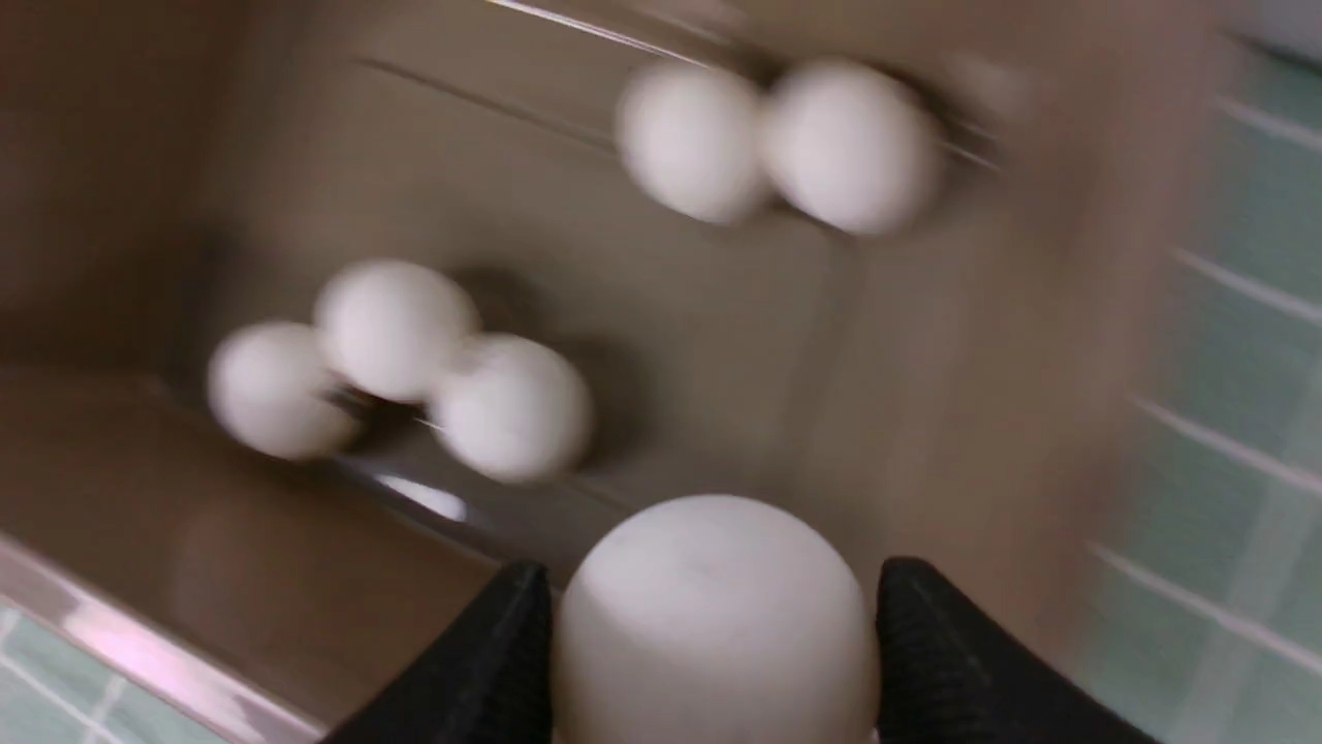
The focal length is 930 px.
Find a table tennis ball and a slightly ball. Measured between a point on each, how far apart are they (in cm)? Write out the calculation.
Table tennis ball: pixel (714, 642), depth ≈ 8.9 cm
Slightly ball: pixel (273, 385), depth ≈ 26.8 cm
Offset across the image ≈ 12.2 cm
Depth offset = 26.8 − 8.9 = 17.9 cm
Straight-line distance = √(offset across the image² + depth offset²) = √(12.2² + 17.9²) = 21.7 cm
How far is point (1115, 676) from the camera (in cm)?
24.9
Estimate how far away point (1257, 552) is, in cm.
24.3
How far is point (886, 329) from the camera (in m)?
0.265
